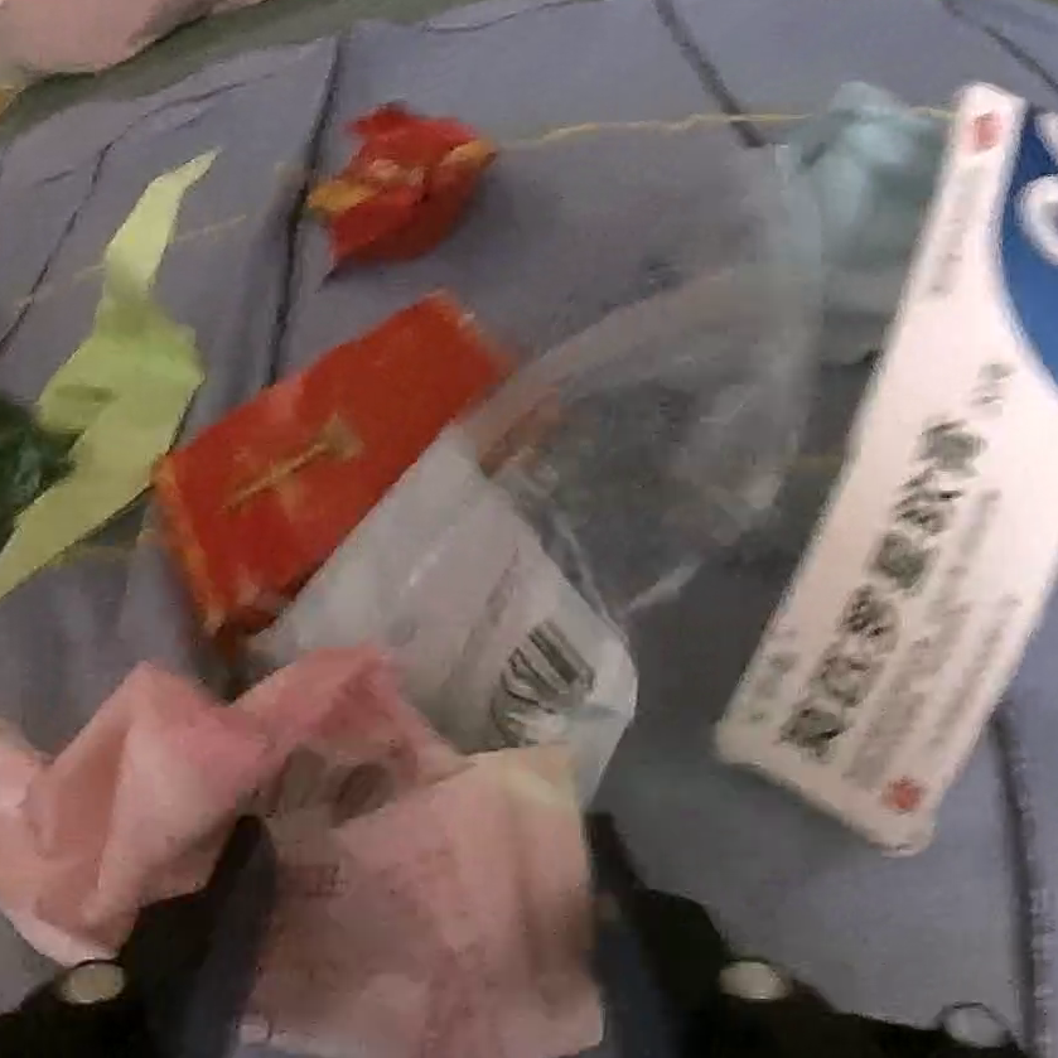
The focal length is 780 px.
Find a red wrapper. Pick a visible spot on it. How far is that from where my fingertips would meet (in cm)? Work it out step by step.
Where the fingertips would meet: pixel (435, 856), depth ≈ 12.9 cm
Red wrapper: pixel (259, 499), depth ≈ 17.2 cm
Forward = object depth - fingertip depth = 17.2 - 12.9 = 4.3 cm
Right of the fingertips ≈ -4.0 cm
Down from the fingertips ≈ -6.9 cm
Straight-line distance = √(forward² + right² + down²) = √(4.3² + (-4.0)² + (-6.9)²) = 9.1 cm
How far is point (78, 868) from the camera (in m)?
0.106
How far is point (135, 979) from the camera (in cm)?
7.6
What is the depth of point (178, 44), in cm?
44.2
